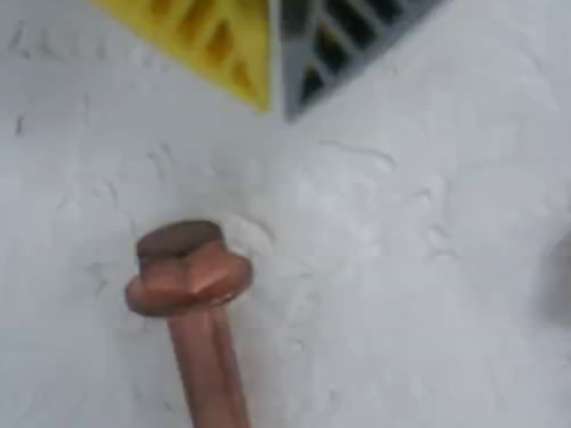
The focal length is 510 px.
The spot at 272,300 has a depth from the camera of 134 mm.
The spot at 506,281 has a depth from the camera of 135 mm.
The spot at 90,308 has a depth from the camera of 134 mm.
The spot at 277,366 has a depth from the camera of 136 mm.
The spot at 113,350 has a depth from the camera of 136 mm.
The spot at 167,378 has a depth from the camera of 137 mm.
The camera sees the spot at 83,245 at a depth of 132 mm.
